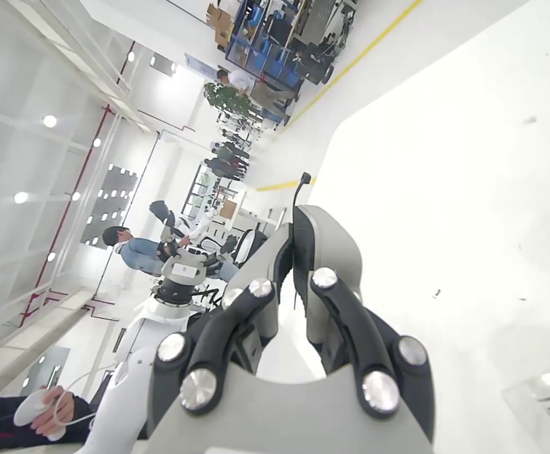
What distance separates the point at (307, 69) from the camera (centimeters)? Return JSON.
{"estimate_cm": 353.3}
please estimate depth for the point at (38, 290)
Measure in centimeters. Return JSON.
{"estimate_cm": 629.4}
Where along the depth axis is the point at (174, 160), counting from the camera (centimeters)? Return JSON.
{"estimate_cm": 685.3}
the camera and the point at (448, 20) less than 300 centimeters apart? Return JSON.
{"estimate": true}
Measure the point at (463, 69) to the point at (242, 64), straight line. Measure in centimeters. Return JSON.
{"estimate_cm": 574.4}
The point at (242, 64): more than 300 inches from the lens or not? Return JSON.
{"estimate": false}
